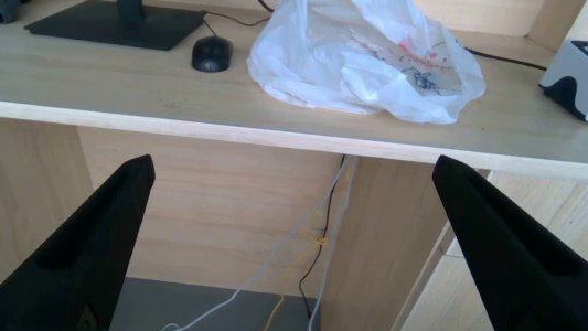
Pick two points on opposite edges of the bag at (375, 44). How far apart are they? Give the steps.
True size ≈ 28.0 cm
Edge pixels: (265, 29), (474, 58)
Apparent size = √((474 - 265)² + (58 - 29)²) = 211 px
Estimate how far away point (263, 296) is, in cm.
118.2
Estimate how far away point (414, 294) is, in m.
0.498
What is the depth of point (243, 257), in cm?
112.8
